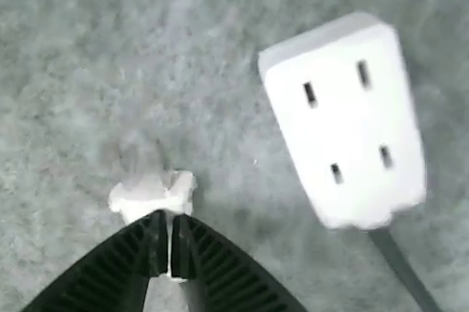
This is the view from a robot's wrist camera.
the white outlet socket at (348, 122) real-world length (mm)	53
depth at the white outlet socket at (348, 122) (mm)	98
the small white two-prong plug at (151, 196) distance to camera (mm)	120
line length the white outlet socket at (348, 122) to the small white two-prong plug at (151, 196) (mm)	58
